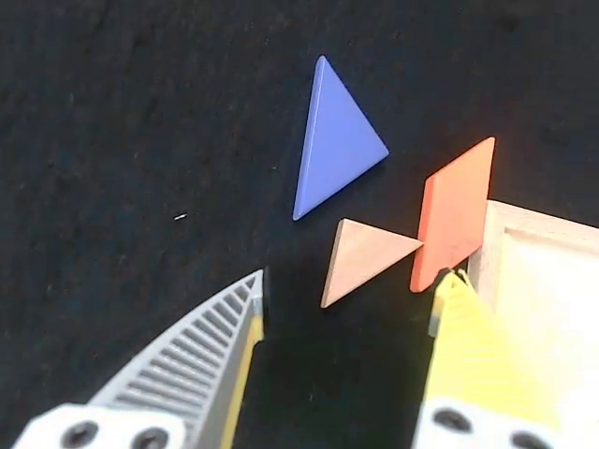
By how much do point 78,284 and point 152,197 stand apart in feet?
0.127

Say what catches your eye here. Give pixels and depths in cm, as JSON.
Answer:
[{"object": "small pale wooden triangle", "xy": [360, 257], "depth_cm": 16.7}, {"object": "violet-blue triangle", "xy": [337, 140], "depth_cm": 16.5}, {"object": "orange parallelogram", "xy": [456, 210], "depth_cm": 17.9}]

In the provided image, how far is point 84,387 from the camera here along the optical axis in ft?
0.467

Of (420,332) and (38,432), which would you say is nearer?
(38,432)

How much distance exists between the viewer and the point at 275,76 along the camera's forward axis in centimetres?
17.3

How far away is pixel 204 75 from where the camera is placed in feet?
0.548

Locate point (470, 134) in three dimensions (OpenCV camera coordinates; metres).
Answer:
(0.079, -0.037, 0.188)

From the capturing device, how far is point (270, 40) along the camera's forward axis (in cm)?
17.5

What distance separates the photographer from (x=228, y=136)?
0.541 feet

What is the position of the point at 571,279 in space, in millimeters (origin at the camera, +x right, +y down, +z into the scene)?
(123, 26, 187)

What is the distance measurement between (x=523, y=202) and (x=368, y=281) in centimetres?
8.1

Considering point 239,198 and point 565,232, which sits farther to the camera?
point 565,232

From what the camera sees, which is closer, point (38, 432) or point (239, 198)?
point (38, 432)

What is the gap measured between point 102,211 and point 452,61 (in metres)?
0.159

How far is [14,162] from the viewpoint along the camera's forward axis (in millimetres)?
148

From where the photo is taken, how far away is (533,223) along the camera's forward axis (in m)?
0.185

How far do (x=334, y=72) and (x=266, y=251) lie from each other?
7.5 centimetres

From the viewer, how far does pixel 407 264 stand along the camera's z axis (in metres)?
0.174
